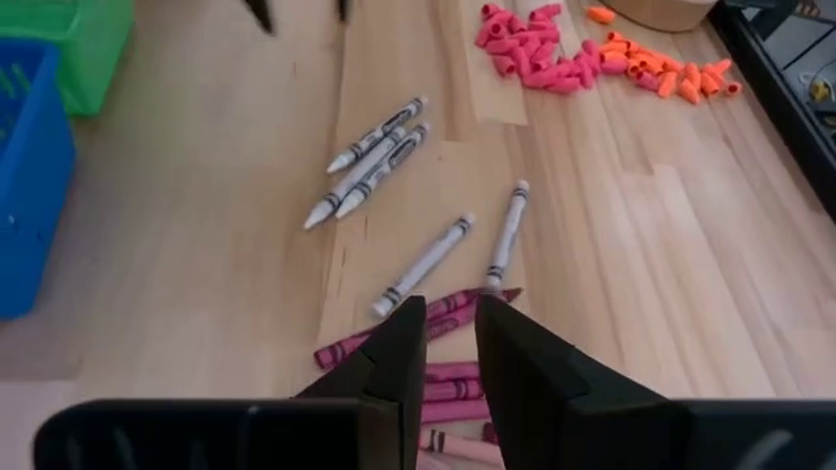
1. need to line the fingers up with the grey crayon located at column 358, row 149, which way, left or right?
Left for the grey crayon located at column 358, row 149.
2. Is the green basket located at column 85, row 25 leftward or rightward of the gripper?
Left.
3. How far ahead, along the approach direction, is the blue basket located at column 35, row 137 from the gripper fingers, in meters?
That'd be 0.066 m.
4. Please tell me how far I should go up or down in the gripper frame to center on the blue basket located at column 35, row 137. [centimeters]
For the arm to point straight at the blue basket located at column 35, row 137, its up/down shift in the end effector's frame is 3.6 cm up.
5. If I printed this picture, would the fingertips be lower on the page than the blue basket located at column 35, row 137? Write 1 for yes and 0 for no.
1.
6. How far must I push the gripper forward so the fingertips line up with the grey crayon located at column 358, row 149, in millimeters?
155 mm or so.
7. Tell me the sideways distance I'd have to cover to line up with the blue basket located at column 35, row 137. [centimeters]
15.5 cm left, more or less.
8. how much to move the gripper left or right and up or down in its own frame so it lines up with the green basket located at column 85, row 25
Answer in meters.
It's 0.158 m left and 0.079 m up in the gripper's frame.
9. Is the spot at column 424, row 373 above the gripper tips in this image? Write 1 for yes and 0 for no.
0.
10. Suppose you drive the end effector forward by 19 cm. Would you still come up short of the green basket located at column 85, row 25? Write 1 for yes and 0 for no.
0
